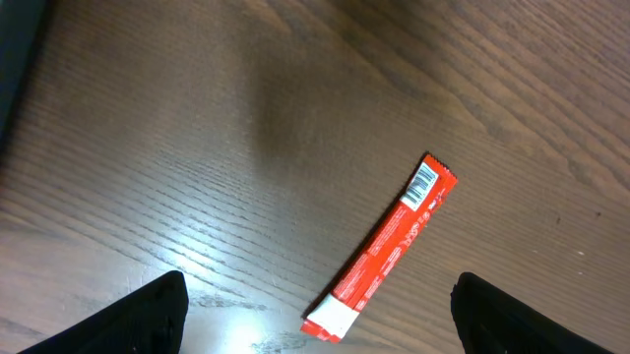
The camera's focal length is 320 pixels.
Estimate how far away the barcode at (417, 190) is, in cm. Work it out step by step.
True span: about 3.2 cm
Endpoints: (408, 206), (430, 169)
Span in the image = sqrt((430 - 408)^2 + (206 - 169)^2) = 43 px
Depth = focal length * true span / span in the image = 320 * 3.2 / 43 = 23.8 cm
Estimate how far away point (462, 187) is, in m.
0.24
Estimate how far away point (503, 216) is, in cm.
25.2
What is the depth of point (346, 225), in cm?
23.3
